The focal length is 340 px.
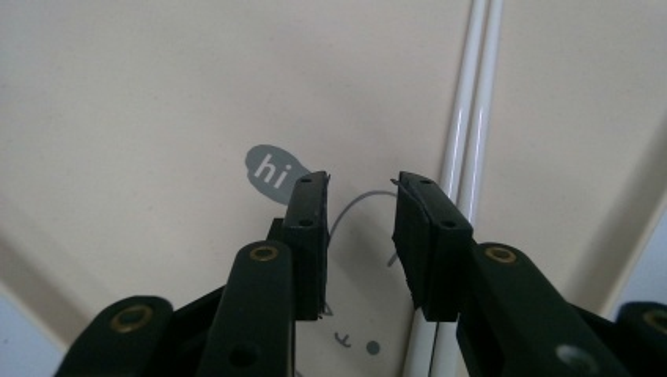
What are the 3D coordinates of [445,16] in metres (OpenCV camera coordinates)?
(0.049, -0.075, 0.148)

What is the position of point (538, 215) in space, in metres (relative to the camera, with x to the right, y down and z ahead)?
(0.077, 0.010, 0.128)

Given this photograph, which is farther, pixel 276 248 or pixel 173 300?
pixel 173 300

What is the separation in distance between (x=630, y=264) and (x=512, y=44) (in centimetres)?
9.7

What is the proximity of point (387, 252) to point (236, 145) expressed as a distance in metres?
0.070

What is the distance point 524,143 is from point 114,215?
159 mm

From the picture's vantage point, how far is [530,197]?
0.130 m

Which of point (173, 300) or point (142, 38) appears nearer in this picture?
point (173, 300)

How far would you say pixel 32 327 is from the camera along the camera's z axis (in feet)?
0.384

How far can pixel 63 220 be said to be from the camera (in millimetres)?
124

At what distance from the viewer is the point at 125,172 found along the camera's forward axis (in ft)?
0.423

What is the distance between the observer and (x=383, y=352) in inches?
4.55

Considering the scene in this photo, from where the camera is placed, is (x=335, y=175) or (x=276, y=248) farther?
(x=335, y=175)

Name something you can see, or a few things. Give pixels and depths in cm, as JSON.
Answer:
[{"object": "chopsticks", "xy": [472, 118], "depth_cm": 13.6}]

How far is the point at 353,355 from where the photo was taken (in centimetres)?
11.5

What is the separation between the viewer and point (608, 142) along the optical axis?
0.136 m

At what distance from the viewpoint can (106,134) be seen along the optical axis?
0.132 meters

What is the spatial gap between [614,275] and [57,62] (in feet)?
0.755
